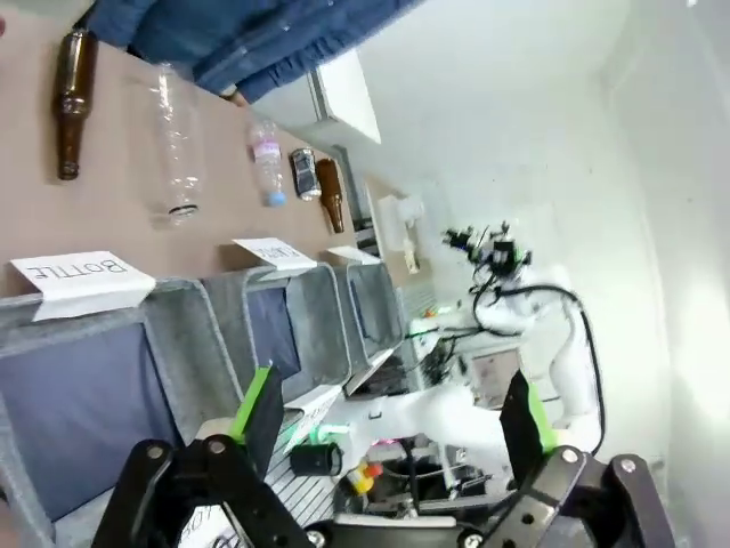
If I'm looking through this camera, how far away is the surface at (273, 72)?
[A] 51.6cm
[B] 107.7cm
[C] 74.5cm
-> C
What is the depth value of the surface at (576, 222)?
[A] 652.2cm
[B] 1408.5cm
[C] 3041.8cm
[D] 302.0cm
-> D
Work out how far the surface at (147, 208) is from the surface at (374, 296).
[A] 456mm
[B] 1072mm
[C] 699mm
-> C
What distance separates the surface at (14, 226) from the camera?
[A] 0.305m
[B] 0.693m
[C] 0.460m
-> A
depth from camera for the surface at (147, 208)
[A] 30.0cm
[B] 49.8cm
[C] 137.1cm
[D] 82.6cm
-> B
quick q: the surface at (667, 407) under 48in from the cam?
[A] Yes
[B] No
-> B
